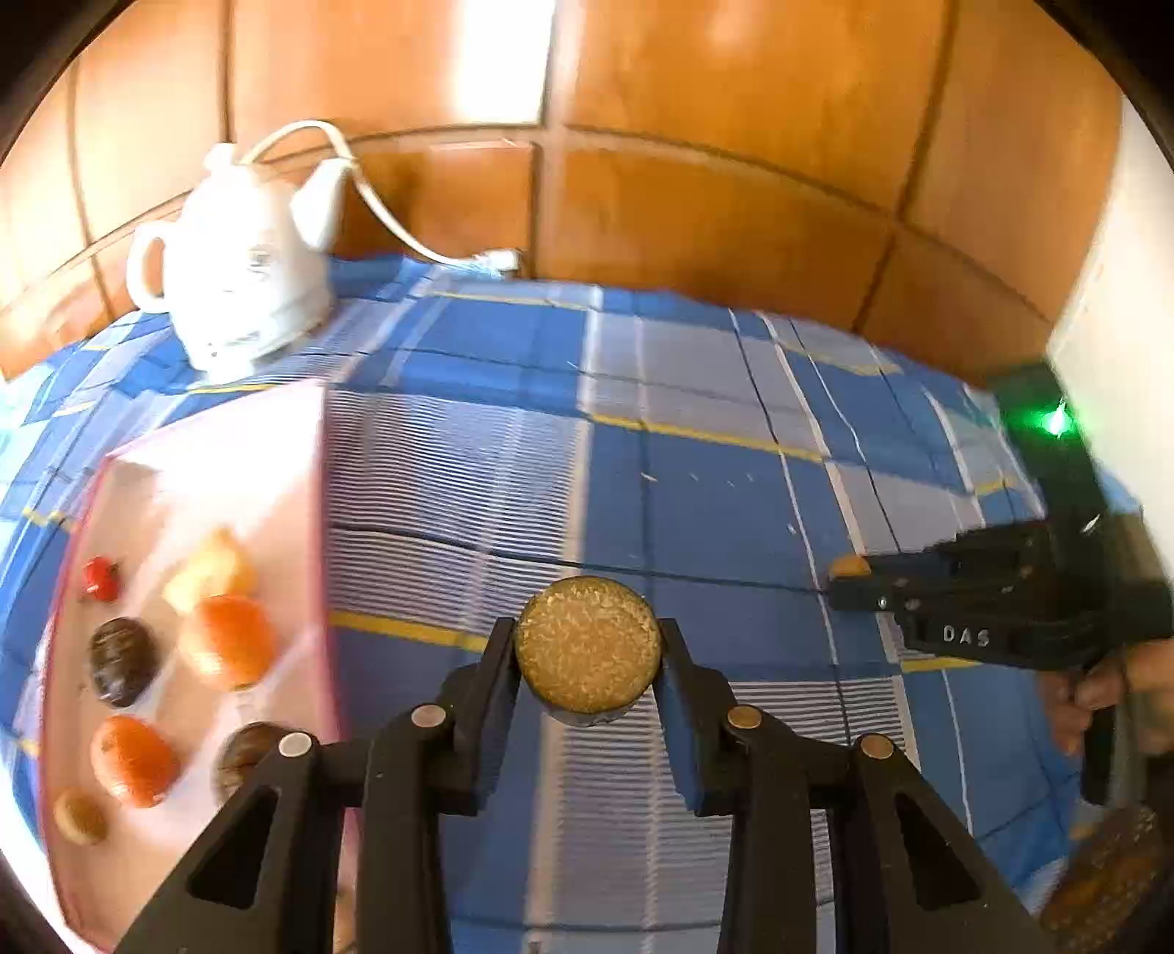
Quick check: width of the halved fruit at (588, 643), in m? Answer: 0.034
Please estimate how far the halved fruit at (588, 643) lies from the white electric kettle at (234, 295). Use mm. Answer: 344
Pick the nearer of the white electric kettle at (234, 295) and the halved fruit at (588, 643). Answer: halved fruit
